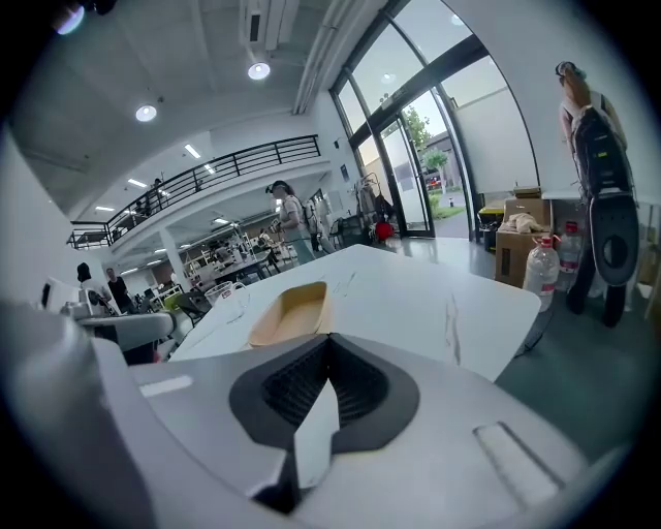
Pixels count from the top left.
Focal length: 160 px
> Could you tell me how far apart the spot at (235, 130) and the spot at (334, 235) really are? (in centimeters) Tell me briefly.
Best guess: 456 centimeters.
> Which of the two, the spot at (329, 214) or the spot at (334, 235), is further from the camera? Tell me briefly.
The spot at (329, 214) is further.
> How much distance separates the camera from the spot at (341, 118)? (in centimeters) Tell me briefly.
I'd say 332 centimeters.
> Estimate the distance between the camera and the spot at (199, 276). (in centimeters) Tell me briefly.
Around 368 centimeters.
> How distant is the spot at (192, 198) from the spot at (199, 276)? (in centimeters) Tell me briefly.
Estimated: 216 centimeters.
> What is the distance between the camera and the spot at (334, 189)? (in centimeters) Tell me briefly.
It's about 486 centimeters away.
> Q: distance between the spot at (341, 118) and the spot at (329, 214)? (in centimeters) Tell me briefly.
Approximately 284 centimeters.
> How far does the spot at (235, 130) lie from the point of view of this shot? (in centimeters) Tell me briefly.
354 centimeters from the camera.
